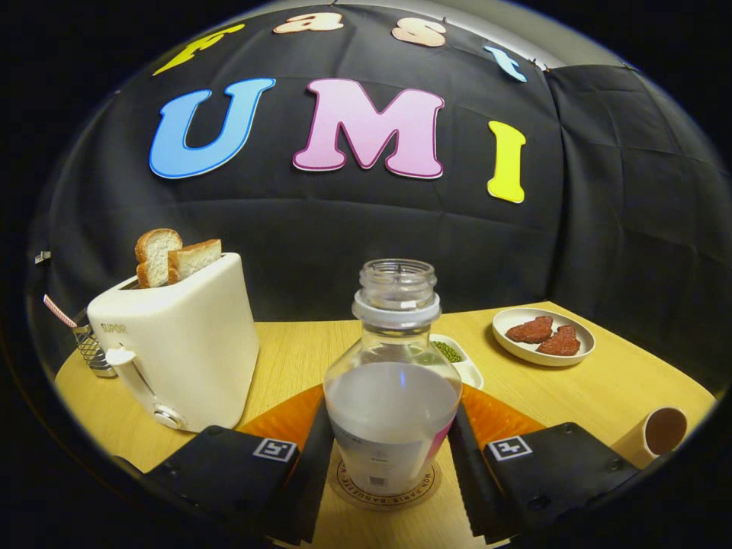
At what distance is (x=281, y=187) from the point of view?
0.44m

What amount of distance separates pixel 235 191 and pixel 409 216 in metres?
0.37

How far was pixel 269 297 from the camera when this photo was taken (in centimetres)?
48.8

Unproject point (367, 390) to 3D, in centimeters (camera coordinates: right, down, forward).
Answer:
(0.0, 5.2, 8.8)

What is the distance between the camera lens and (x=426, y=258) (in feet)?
1.84

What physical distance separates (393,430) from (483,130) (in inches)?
29.98

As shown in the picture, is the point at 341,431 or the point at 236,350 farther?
the point at 236,350

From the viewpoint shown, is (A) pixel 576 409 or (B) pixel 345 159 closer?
(A) pixel 576 409

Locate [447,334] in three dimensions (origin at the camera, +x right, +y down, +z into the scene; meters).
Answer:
(0.133, 0.112, 0.381)

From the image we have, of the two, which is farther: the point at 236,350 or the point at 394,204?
the point at 394,204

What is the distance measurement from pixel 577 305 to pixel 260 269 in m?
1.05

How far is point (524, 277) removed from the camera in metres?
0.70

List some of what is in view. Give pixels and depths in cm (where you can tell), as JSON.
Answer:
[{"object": "round printed coaster", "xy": [425, 482]}, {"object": "clear uncapped bottle", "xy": [393, 396]}, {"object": "white toaster", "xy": [182, 343]}, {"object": "wooden table", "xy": [586, 389], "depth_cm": 19.4}, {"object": "light-coloured cup", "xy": [659, 434]}, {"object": "orange mat", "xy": [284, 420], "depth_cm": 9.2}]

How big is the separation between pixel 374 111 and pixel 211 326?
0.55 meters

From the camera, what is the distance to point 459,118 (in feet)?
1.64

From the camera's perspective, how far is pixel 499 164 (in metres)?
0.56

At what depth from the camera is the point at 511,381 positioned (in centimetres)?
24.8

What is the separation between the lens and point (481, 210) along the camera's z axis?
57.9cm
